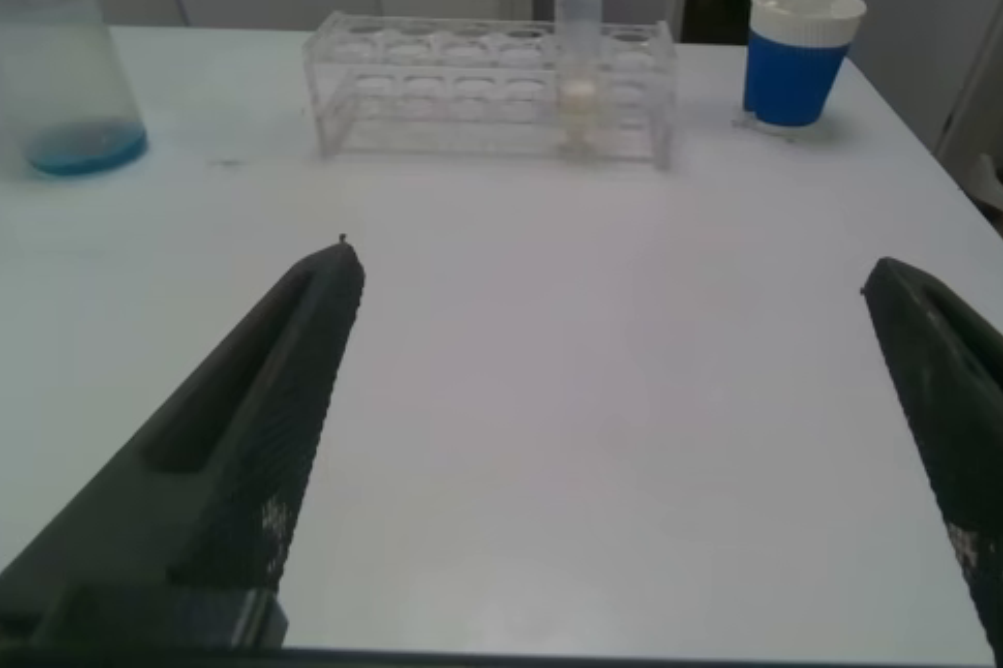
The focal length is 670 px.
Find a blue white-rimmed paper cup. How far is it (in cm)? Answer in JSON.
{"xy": [799, 44], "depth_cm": 45.5}
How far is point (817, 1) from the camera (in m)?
0.46
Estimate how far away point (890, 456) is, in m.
0.28
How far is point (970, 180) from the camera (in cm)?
166.7
